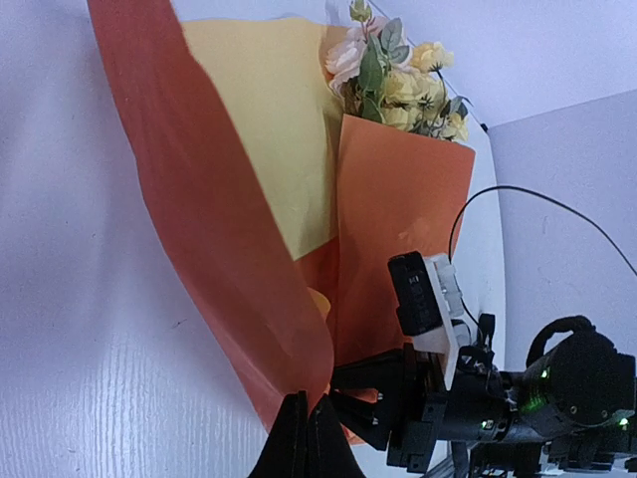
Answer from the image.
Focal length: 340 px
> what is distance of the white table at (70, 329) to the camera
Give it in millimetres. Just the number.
146
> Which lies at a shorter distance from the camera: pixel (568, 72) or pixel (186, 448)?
pixel (186, 448)
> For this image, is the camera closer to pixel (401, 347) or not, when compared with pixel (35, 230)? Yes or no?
No.
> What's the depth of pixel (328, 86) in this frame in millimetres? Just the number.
328
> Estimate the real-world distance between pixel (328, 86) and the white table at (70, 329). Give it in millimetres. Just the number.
311
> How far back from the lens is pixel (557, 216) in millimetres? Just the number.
672
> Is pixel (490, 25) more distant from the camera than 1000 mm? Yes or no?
No.
